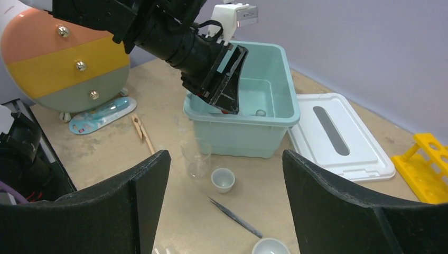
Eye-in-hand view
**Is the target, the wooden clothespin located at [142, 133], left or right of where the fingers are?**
left

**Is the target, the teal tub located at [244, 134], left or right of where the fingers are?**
right

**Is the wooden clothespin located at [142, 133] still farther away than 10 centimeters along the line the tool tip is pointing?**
yes

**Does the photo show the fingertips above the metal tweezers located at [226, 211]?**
yes

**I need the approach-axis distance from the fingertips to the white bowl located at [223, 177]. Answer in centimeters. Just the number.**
13.2

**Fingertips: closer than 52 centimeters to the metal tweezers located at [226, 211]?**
yes

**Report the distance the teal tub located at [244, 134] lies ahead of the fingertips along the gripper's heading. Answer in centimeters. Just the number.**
19.0

